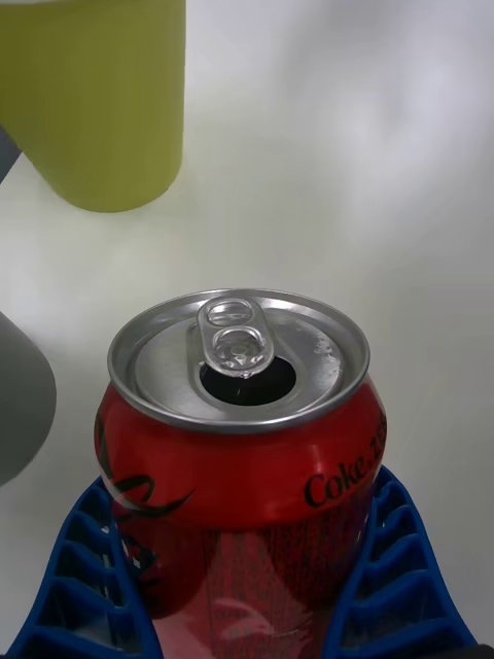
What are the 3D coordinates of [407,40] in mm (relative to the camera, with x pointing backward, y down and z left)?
(-562, -408, -227)

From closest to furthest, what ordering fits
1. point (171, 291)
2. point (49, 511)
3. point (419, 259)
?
point (49, 511), point (171, 291), point (419, 259)

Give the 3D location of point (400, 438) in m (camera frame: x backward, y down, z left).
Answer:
(-0.384, 0.102, -0.148)

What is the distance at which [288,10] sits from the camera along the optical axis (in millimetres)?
562

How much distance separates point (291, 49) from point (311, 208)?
0.25 metres

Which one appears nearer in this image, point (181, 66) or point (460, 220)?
point (181, 66)

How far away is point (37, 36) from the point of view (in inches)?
9.06

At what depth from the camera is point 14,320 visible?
15.45 inches

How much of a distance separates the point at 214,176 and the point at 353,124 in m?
0.20

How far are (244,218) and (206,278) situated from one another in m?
0.09

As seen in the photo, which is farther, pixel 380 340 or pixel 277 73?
pixel 277 73

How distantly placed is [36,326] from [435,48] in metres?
0.64

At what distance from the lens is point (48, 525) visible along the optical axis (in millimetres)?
338

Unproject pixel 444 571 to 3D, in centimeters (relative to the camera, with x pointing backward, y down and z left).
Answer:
(-35.0, 21.0, -17.4)

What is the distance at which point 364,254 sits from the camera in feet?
1.47

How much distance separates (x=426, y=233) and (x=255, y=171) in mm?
210

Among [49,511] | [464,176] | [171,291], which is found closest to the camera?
[49,511]

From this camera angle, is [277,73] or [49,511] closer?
[49,511]

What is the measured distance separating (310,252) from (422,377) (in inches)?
6.86

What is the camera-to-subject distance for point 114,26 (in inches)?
9.56

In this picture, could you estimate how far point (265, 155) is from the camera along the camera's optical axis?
479 millimetres

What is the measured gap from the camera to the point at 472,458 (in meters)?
0.38

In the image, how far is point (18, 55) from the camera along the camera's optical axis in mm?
241
